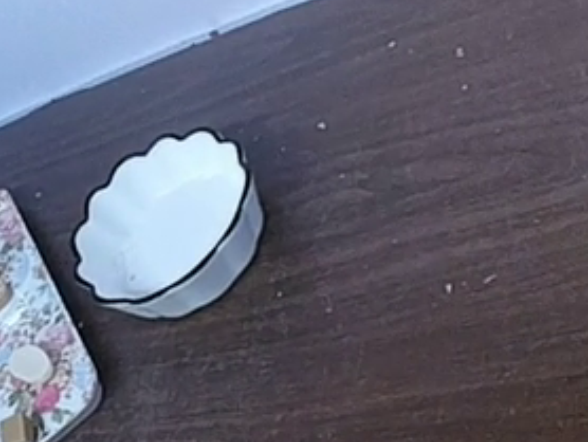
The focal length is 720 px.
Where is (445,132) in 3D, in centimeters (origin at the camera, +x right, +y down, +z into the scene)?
(9.9, -5.7, 45.9)

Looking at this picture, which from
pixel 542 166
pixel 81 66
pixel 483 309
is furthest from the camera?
pixel 81 66

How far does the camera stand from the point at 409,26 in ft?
1.76

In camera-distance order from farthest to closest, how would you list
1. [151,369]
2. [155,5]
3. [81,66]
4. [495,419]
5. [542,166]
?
[81,66], [155,5], [151,369], [542,166], [495,419]

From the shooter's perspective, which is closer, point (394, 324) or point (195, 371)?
point (394, 324)

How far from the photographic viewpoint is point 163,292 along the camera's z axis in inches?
16.66

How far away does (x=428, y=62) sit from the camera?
0.50m

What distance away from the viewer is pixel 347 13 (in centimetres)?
58.0

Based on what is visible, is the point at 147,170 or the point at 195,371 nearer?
the point at 195,371

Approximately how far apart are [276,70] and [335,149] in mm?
118

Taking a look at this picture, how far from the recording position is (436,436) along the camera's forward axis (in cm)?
34.4

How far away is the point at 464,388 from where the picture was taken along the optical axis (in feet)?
1.16

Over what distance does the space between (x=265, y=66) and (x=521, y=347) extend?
33.1 cm

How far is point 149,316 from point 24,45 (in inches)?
14.84

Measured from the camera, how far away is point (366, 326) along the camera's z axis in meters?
0.40

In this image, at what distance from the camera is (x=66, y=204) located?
597 millimetres

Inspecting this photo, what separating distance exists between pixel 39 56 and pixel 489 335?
0.55 m

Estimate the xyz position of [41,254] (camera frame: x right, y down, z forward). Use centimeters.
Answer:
(-20.6, 2.8, 56.1)

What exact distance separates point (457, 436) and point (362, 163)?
19.9cm

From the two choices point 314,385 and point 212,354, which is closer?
point 314,385

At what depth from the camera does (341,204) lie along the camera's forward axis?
46.1 centimetres

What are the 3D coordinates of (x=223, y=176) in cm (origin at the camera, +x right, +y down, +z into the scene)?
(-4.8, -3.0, 48.8)

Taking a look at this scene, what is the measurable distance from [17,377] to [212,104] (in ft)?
0.88
